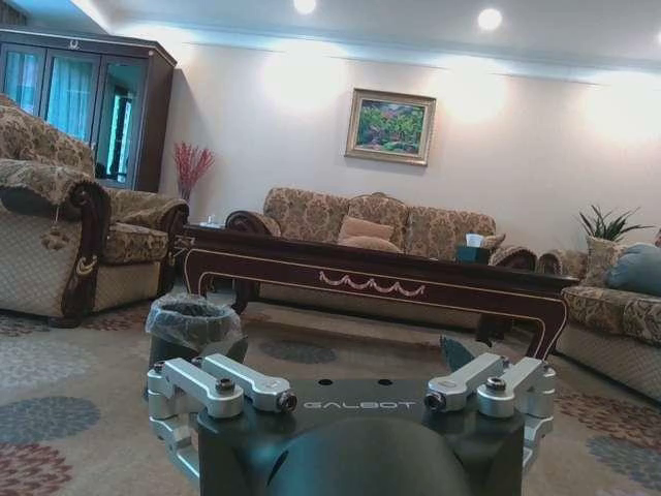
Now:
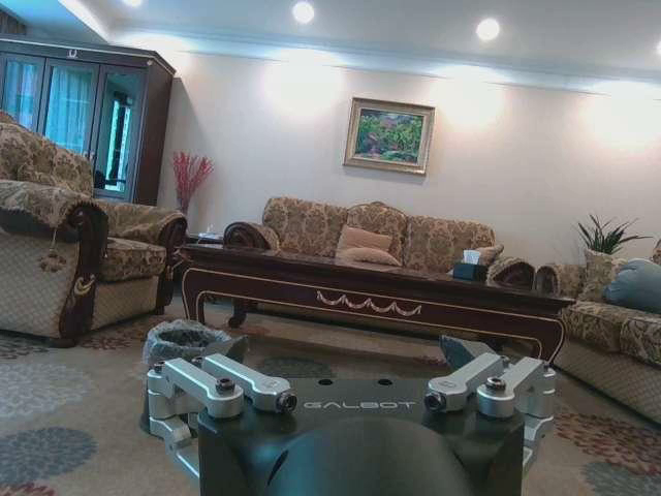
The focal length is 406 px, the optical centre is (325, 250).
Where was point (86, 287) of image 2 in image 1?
[88, 268]
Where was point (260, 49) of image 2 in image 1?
[261, 40]
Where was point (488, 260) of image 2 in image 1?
[489, 248]
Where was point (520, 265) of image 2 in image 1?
[521, 253]
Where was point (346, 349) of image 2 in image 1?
[348, 335]
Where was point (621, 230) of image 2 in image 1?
[622, 220]
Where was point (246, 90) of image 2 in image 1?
[247, 81]
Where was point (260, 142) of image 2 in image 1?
[261, 133]
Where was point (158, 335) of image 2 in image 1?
[161, 306]
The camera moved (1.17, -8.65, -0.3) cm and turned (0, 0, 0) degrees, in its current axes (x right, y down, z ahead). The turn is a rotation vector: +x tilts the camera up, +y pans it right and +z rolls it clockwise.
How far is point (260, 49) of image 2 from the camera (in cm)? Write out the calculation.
Same point in image 1: (261, 40)
Lens distortion: small
With the camera's turn undone = (261, 40) rotated by (0, 0, 0) degrees = (261, 40)
Shift in y = 40 - 49 = -9 px, too small to triangulate
Depth: about 395.5 cm
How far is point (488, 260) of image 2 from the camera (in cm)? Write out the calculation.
Same point in image 1: (489, 248)
Lens distortion: small
With the camera's turn undone = (489, 248) rotated by (0, 0, 0) degrees = (489, 248)
Shift in y = 248 - 260 = -12 px
Pixels from centre = 248 - 250 = -2 px
Depth = (focal length * move down - pixels from centre * move ahead) / shift = (406 * (-8.65) - (-2) * (-0.3)) / (-12) = (-3511.9 - 0.6) / (-12) = -3512.5 / (-12) = 292.7 cm
